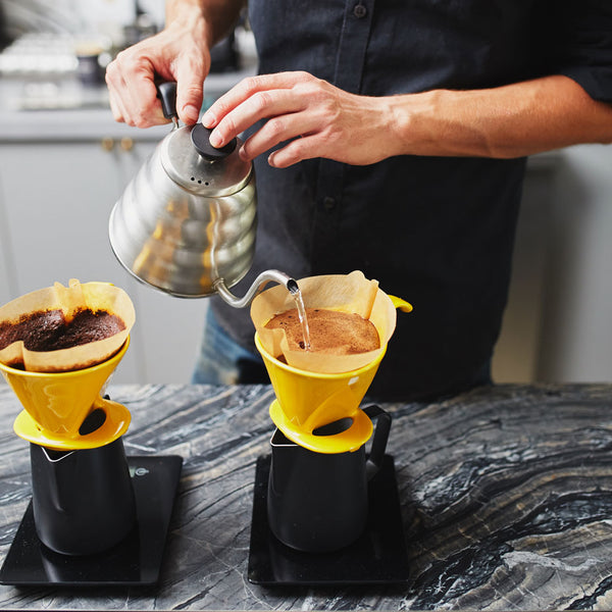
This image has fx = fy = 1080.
Input: what is distance of the stainless steel kettle at 190,217 to the camera
Use mm.
Output: ~930 millimetres
Input: Checking: how far is the spot at pixel 148,243 from my camera right now, in mm?
Output: ~947 millimetres
Input: Using depth, how far is the spot at pixel 458,3 from the black coffee mug at 322,489, in mm?
Output: ~532 millimetres
Input: Could you estimate how far the black coffee mug at 322,489 is from the camera, in mm?
Output: ~947 millimetres
Input: Let me know the depth of the yellow pour-over dripper at 319,404. Use mm.
Output: ~913 millimetres
Input: How far away does the paper coffee filter at 329,300 sit from the point where this was shot, in mm?
Output: ~992 millimetres
